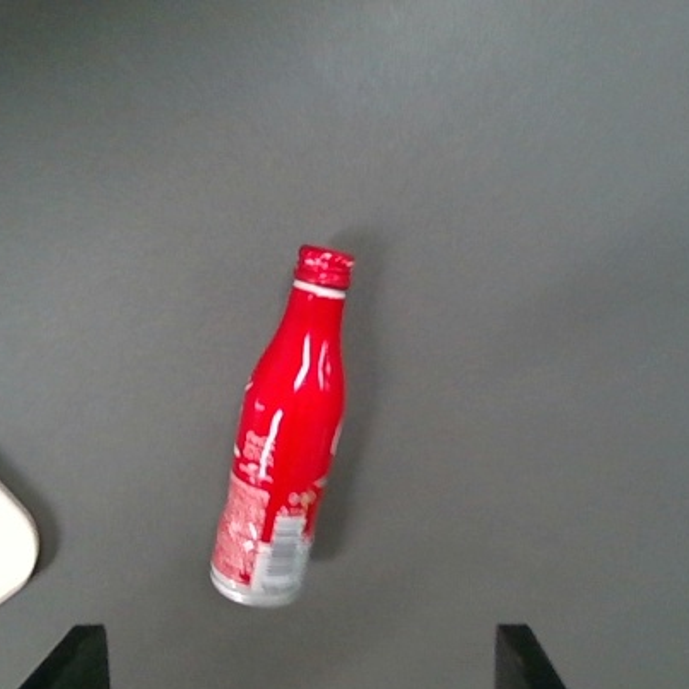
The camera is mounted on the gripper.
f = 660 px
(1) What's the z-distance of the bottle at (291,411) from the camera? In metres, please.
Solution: 0.305 m
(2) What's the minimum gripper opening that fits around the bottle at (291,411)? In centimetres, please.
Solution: 4.7 cm
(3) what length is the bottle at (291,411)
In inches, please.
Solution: 7.0 in
